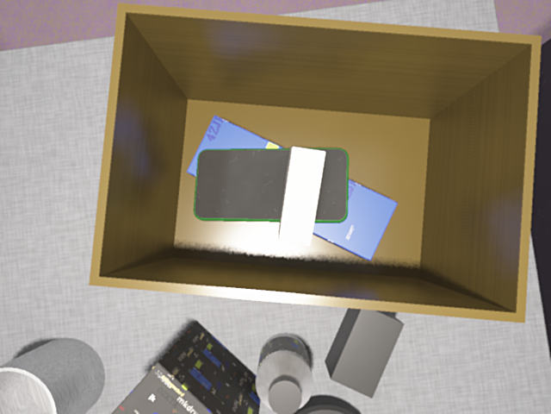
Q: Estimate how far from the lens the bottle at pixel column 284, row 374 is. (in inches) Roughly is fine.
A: 16 in
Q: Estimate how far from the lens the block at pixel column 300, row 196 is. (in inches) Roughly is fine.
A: 16 in
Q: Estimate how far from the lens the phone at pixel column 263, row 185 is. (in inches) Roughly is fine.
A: 17 in
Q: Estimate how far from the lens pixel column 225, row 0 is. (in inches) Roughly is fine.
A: 56 in
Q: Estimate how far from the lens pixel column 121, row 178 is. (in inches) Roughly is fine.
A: 13 in
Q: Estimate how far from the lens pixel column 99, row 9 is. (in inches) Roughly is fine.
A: 56 in
